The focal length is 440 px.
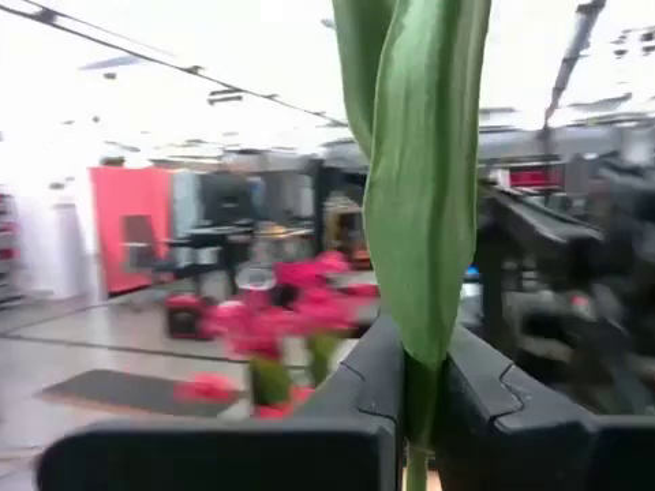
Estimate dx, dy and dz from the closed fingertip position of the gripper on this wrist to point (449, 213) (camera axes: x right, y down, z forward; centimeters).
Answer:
(0.0, -2.6, -3.1)

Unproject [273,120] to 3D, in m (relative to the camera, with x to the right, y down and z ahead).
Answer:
(-0.628, -1.491, 5.389)

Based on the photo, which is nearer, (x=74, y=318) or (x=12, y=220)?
(x=74, y=318)

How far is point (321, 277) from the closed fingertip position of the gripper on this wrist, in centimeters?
39.2

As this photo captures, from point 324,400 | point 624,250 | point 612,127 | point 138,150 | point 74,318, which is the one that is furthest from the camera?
point 138,150

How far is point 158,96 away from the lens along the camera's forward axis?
5.450 meters

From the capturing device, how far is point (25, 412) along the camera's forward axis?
9.588ft

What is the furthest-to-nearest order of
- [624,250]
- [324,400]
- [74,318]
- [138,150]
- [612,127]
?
1. [138,150]
2. [74,318]
3. [612,127]
4. [624,250]
5. [324,400]

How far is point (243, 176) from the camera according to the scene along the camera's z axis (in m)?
4.379

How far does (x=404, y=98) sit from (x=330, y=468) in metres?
0.061

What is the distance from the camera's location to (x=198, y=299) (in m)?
4.006

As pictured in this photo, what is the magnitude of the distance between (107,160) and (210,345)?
119.50 inches

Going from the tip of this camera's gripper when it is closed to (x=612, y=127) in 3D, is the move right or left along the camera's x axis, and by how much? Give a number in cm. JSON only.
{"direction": "right", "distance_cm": 312.6}

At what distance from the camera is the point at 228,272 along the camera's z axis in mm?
4672

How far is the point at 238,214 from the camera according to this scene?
434.7cm

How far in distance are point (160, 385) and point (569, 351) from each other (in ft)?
10.742

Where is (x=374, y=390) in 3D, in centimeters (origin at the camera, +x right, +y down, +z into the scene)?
(0.7, 2.1, 6.5)

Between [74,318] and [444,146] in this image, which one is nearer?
[444,146]

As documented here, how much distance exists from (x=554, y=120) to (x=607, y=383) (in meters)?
5.275

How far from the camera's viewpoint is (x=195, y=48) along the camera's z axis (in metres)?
3.711

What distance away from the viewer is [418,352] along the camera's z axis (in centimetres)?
8.1

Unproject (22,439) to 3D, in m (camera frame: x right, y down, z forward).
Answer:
(-1.677, 1.078, 2.605)

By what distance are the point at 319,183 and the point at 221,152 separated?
4587 millimetres

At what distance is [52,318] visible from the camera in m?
5.018

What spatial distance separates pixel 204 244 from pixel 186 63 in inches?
61.44

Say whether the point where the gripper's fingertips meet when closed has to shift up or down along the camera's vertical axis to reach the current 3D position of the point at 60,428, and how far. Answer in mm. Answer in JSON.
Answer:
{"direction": "down", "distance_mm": 1039}

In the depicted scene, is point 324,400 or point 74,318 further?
point 74,318
